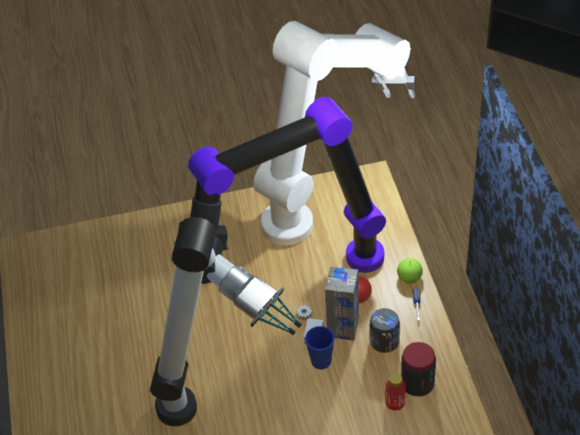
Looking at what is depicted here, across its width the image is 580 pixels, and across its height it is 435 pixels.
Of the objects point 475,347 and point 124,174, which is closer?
point 475,347

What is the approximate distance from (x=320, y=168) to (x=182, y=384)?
1.640 meters

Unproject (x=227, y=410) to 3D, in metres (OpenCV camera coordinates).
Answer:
(-0.150, 0.464, 2.785)

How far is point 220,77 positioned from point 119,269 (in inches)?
62.78

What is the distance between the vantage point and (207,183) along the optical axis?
8.616 feet

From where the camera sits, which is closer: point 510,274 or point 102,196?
point 510,274

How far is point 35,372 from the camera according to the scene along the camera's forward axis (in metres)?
2.889

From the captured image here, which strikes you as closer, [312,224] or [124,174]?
[312,224]

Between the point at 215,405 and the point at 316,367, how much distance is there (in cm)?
26.6

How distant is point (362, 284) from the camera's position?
9.640 ft

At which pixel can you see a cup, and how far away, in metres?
(320, 346), 2.861 metres

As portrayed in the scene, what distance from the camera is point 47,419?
2.797 m

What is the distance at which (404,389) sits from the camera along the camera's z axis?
271.3 cm

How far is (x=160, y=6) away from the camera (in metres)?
4.844

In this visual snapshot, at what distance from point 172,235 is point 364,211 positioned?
0.587 metres

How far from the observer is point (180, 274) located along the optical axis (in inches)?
92.36

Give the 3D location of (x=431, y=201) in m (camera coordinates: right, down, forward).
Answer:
(0.495, -0.055, 4.027)

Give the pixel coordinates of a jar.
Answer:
(419,369)

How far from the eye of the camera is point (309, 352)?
280.3 cm
